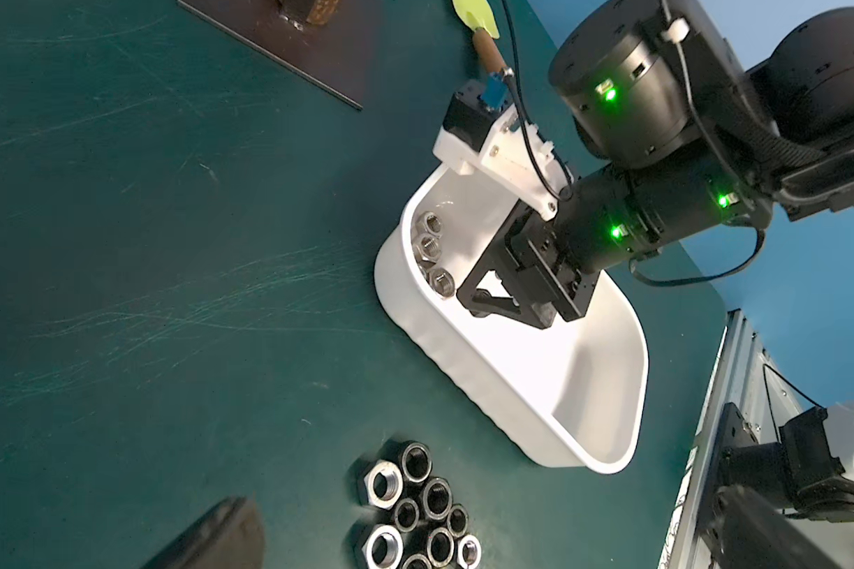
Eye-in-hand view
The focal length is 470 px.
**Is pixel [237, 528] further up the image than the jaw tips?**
no

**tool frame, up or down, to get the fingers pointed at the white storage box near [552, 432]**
down

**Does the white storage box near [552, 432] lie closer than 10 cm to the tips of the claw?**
no

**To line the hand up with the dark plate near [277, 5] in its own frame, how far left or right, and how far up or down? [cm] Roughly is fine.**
left: 16 cm and up: 7 cm

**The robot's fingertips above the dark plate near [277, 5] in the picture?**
no

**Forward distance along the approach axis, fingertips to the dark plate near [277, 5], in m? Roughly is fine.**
0.33 m

